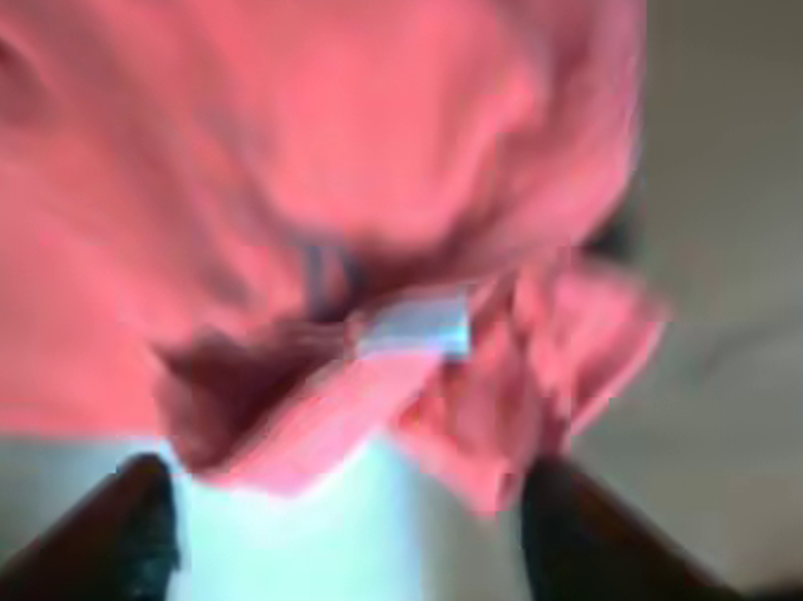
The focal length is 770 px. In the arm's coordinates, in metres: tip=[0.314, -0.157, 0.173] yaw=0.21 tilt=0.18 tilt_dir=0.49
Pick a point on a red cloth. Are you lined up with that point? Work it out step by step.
Red cloth: at (266, 95)
Where the gripper would land: (263, 141)
Error right in the image ≈ 0.002 m
Error up in the image ≈ 0.014 m
Image right, in the arm's axes = (cos(yaw), sin(yaw)) = (cos(0.21), sin(0.21)) = (0.978, 0.208)
Image up, in the arm's axes = (-sin(yaw), cos(yaw)) = (-0.208, 0.978)
Move = error right · image right + error up · image up = 0.002 · (0.978, 0.208) + 0.014 · (-0.208, 0.978) = (-0.001, 0.014) m
Goal = tip + move = (0.314, -0.157) + (-0.001, 0.014) = (0.313, -0.143) m
Distance to move = √((-0.001)² + 0.014²) = 0.014 m
Lined up (within 0.02 m)? 0.014 < 0.02, so yes
